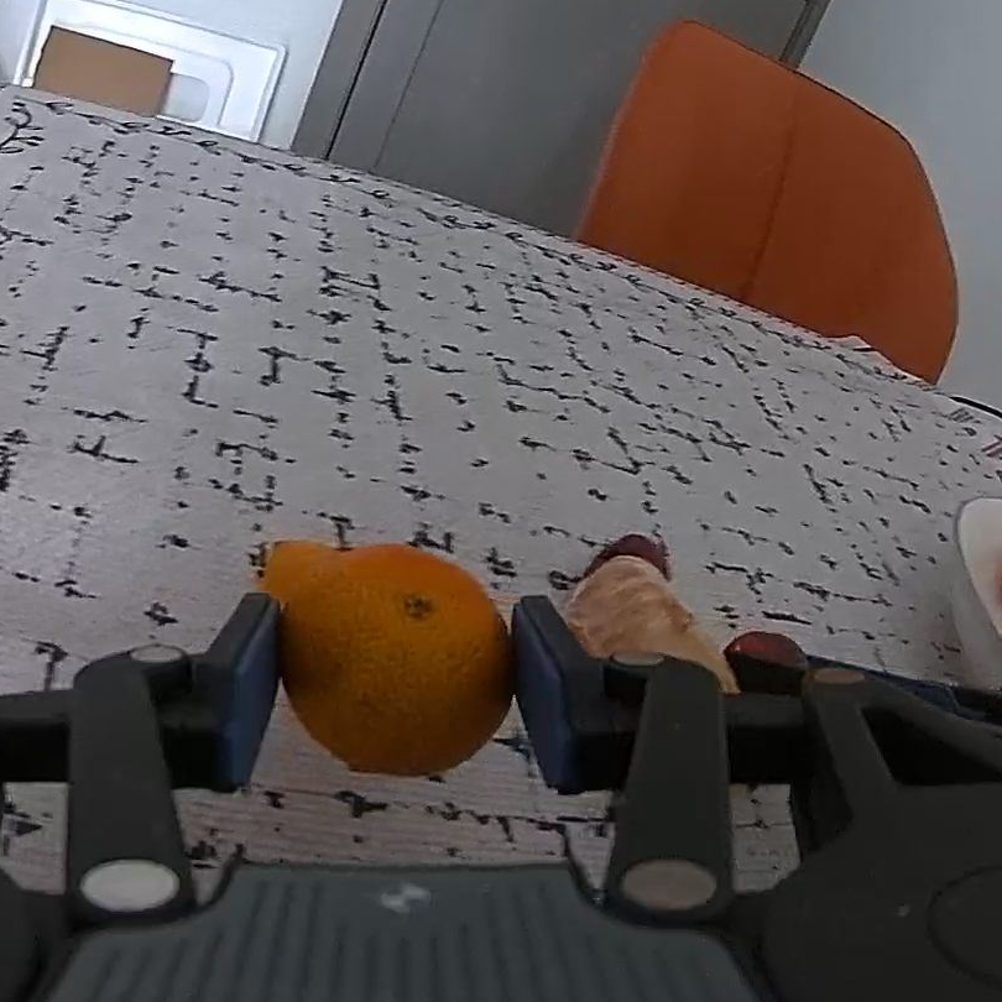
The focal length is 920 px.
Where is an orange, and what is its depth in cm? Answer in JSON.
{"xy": [392, 641], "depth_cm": 12.5}
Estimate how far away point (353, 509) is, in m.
0.249
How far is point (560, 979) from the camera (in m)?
0.050
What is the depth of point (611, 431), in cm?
34.3
